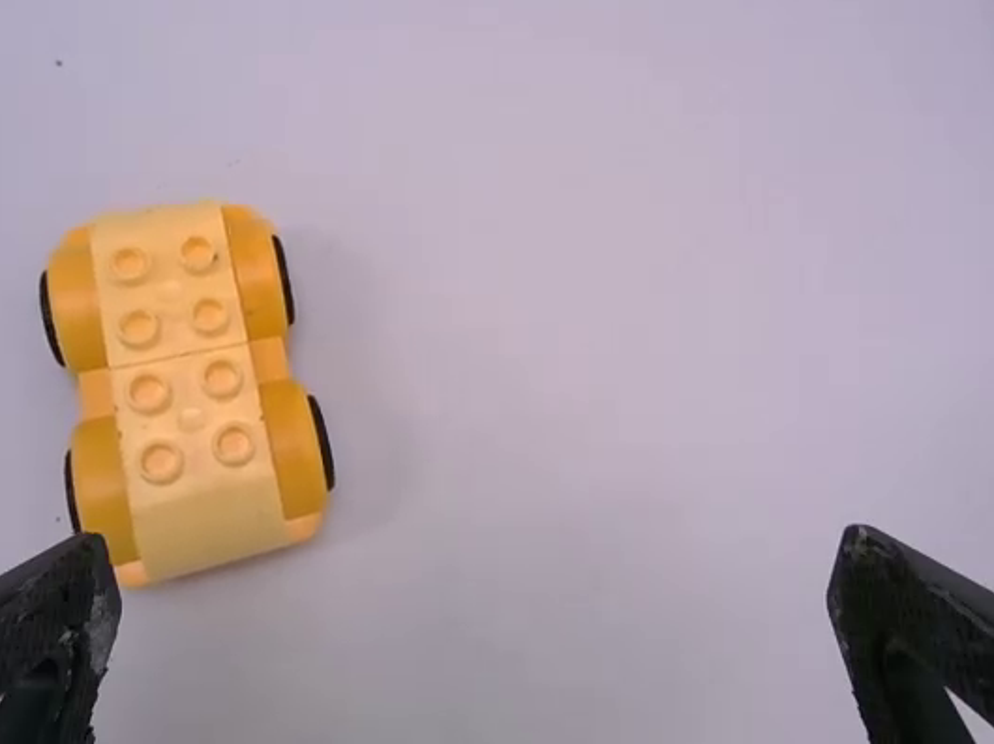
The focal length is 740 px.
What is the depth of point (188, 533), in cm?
16.5
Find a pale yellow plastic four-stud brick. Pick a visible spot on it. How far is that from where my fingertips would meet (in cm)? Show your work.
Where the fingertips would meet: at (476, 572), depth ≈ 9.5 cm
Pale yellow plastic four-stud brick: at (199, 454), depth ≈ 16.5 cm
Ahead = object depth - fingertip depth = 16.5 - 9.5 = 7.0 cm
Right of the fingertips ≈ -6.2 cm
Down from the fingertips ≈ -0.1 cm
Distance = sqrt(ahead^2 + right^2 + down^2) = sqrt(7.0^2 + (-6.2)^2 + (-0.1)^2) = 9.4 cm
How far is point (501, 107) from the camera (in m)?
0.267
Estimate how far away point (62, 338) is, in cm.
17.6
